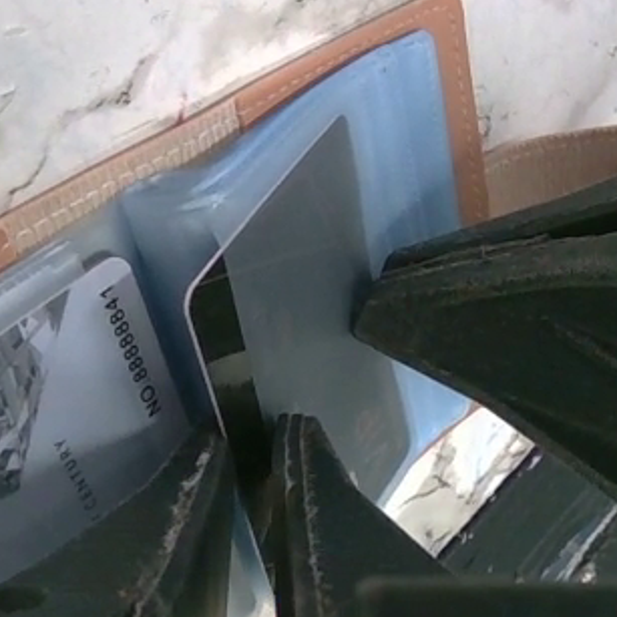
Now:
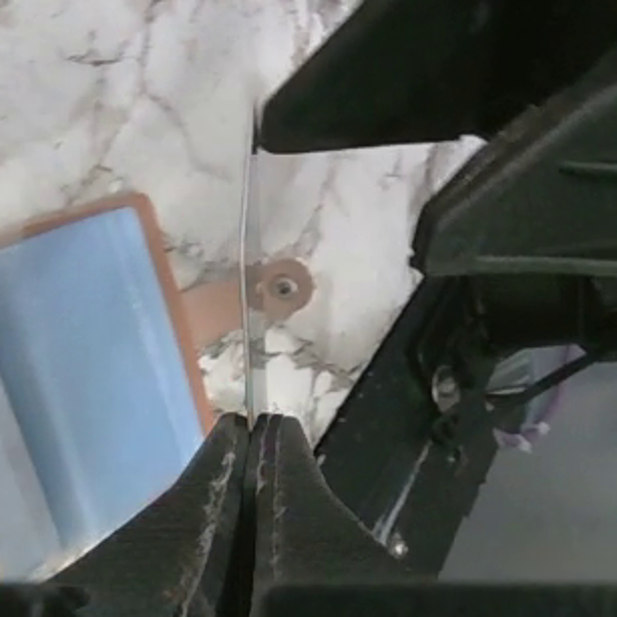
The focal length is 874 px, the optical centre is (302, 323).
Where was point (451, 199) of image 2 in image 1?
moved
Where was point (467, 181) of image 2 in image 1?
moved
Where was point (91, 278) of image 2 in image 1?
[299, 166]
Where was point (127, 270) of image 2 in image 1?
[366, 158]
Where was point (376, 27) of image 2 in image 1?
moved
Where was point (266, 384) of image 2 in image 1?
hidden
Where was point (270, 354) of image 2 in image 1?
hidden
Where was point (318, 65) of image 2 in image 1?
moved
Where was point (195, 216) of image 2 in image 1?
[498, 66]
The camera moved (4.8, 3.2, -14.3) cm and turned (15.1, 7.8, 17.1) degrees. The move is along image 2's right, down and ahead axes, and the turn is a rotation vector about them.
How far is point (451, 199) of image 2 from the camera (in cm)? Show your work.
In image 1: it moved, so can't triangulate
Depth ≈ 17.7 cm
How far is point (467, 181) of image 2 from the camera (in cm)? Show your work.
In image 1: it moved, so can't triangulate
Depth ≈ 17.8 cm
